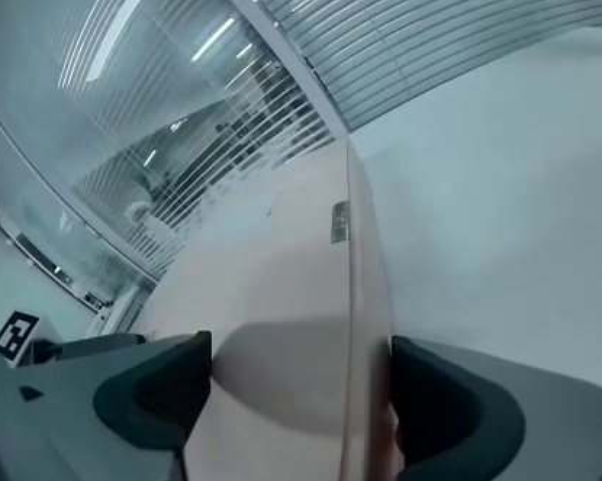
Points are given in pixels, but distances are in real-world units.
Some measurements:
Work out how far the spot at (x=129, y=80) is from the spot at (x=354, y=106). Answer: Approximately 559 mm.
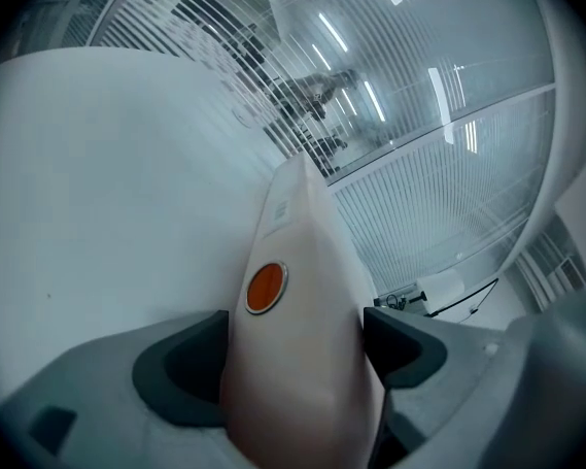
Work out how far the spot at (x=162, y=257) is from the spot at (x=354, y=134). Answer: Approximately 525 mm.
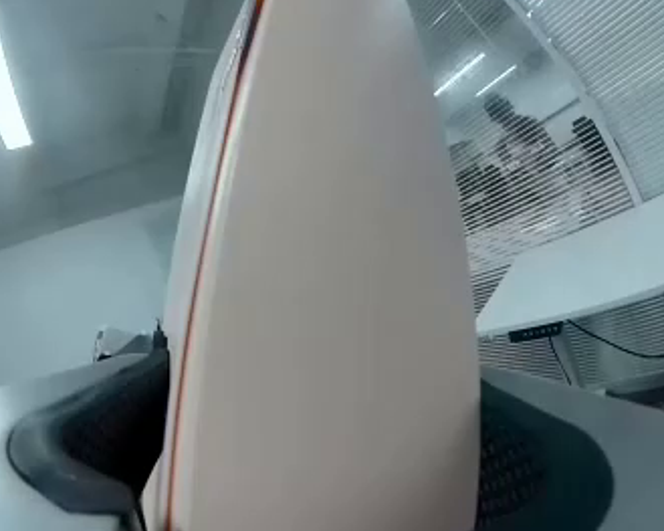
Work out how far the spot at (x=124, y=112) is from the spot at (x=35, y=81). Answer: Approximately 938 mm.
